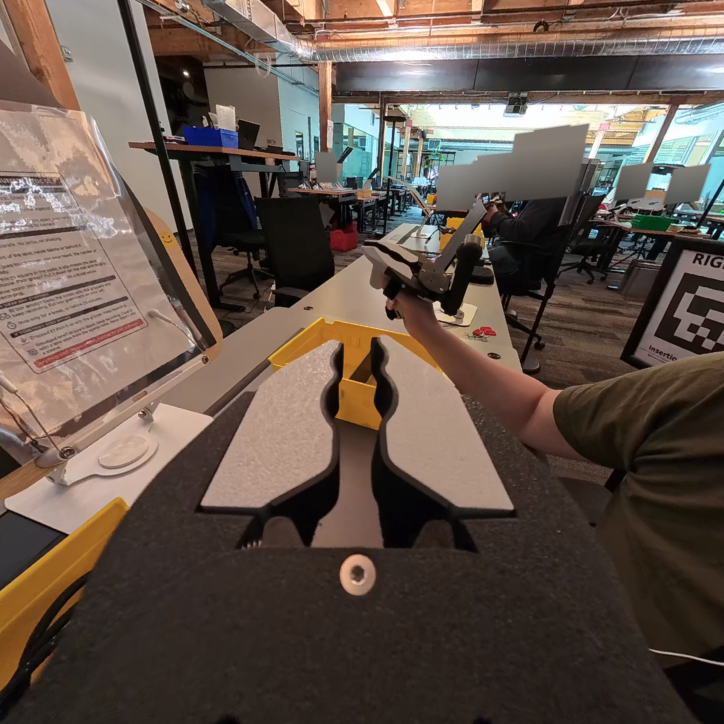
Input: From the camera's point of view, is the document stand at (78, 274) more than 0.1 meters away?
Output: Yes
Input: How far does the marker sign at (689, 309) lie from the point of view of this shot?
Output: ~0.66 meters
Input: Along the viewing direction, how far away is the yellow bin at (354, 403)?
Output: ~0.53 meters
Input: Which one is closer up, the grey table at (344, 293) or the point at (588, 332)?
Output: The grey table at (344, 293)
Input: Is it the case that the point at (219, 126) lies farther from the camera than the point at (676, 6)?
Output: No
